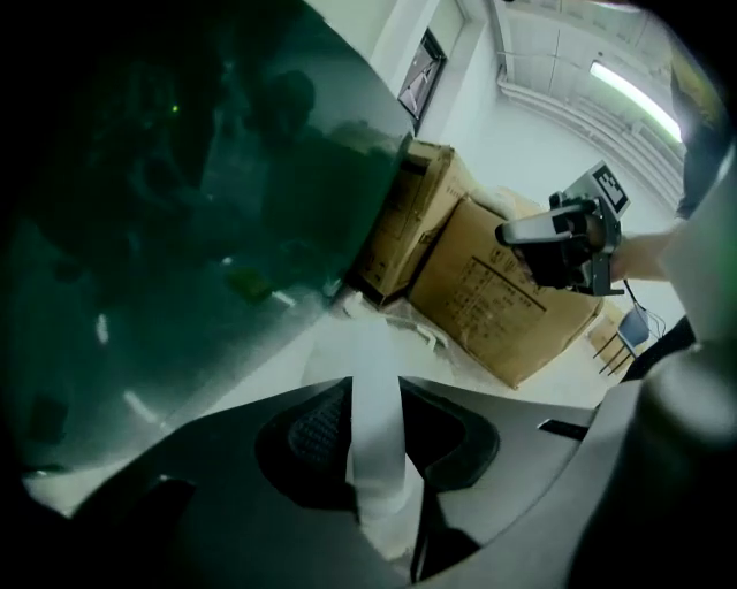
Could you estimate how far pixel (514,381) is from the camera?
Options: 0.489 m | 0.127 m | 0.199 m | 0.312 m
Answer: 0.489 m
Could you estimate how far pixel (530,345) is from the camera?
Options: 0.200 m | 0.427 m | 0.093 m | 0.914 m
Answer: 0.427 m
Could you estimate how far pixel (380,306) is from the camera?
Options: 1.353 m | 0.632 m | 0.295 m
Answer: 0.632 m
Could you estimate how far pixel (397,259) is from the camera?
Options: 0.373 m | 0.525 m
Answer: 0.525 m
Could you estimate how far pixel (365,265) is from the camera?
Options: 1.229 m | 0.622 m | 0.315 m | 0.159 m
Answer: 0.622 m
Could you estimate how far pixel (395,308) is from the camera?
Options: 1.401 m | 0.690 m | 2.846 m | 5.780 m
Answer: 0.690 m
